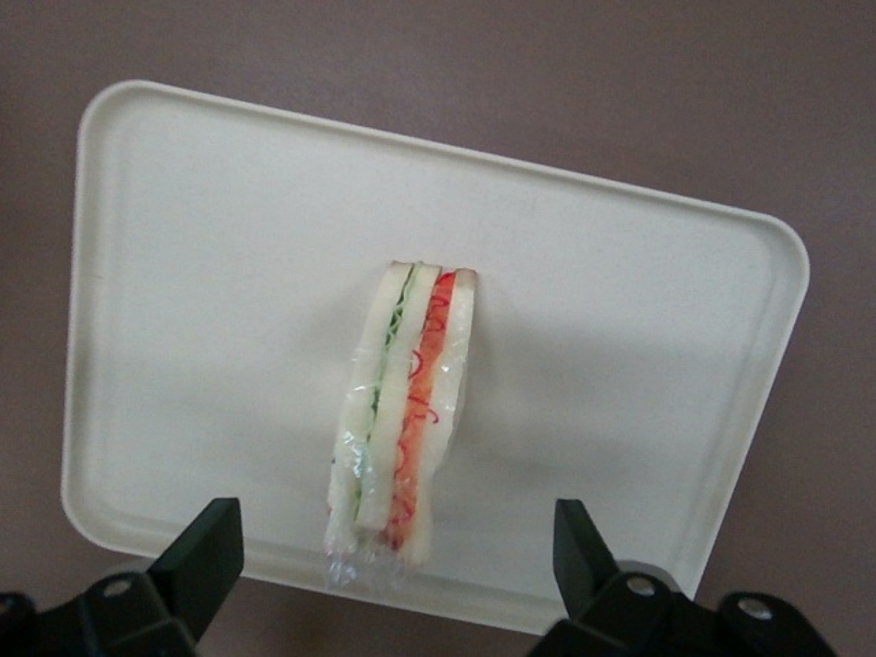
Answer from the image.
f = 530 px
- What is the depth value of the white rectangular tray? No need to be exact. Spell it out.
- two hundred eighty-eight millimetres
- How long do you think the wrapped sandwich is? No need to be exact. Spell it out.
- one hundred thirty-eight millimetres
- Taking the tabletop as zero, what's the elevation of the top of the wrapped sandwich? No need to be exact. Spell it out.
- ninety-nine millimetres
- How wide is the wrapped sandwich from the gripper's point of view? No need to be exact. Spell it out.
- forty-six millimetres
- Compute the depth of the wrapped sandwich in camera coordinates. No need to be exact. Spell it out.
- two hundred nineteen millimetres
